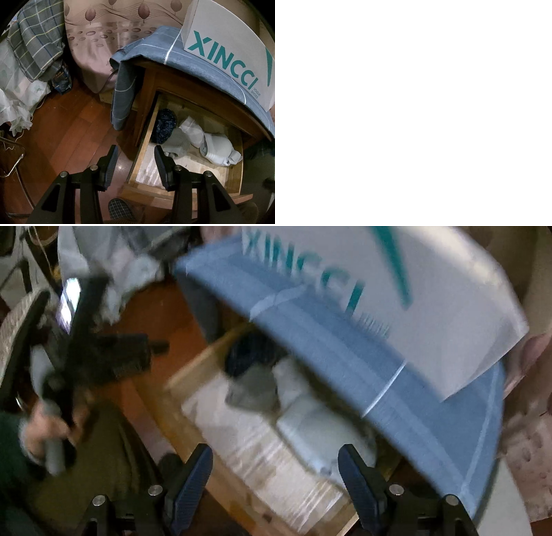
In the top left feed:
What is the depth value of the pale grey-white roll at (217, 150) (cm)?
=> 21.9 centimeters
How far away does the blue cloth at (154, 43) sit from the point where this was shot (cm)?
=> 12.6 centimeters
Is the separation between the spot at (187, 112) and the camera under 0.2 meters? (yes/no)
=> no
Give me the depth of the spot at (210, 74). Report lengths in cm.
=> 9.3 centimeters
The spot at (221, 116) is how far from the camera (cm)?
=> 18.0 centimeters
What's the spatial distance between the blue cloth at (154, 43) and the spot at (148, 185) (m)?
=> 0.290 meters
